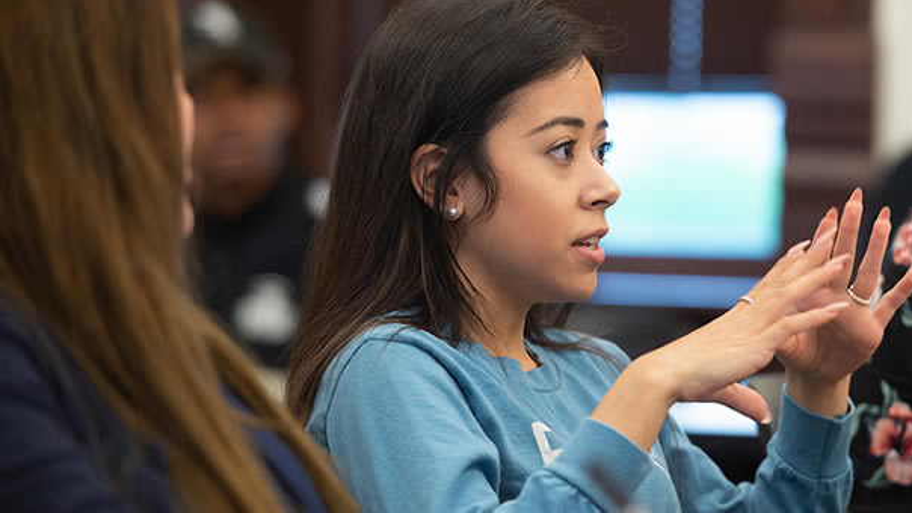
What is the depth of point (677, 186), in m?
6.623
